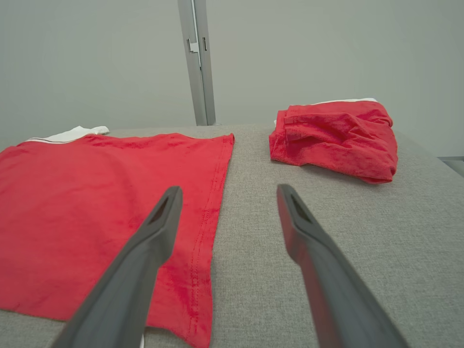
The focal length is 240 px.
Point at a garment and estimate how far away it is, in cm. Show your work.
Position in the image: (331, 134)
Opposite edges: (277, 118), (396, 147)
Span in the image = √((396 − 277)² + (147 − 118)²) = 122 px
Actual span ≈ 16.7 cm
Distance = focal length × actual span ÷ span in the image = 240 × 16.7 ÷ 122 = 32.9 cm
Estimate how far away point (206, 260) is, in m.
0.197
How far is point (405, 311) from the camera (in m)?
0.176
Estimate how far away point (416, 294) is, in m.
0.185
